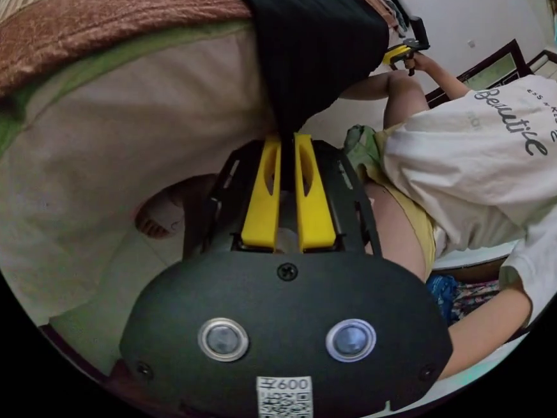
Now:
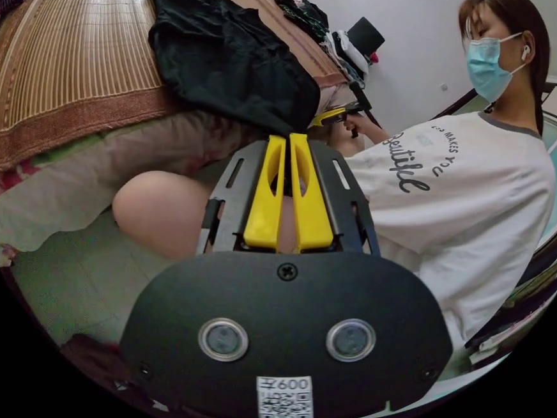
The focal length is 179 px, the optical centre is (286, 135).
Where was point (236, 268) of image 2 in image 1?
on the gripper
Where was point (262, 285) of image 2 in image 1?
on the gripper
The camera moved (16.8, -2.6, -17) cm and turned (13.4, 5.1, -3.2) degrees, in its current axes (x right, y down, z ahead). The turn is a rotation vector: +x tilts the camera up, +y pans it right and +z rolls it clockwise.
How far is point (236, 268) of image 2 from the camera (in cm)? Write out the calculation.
In image 1: it moves with the camera, so can't triangulate
Depth by eye ~ 4.7 cm
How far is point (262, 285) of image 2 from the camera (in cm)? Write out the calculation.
In image 1: it moves with the camera, so can't triangulate
Depth by eye ~ 4.3 cm
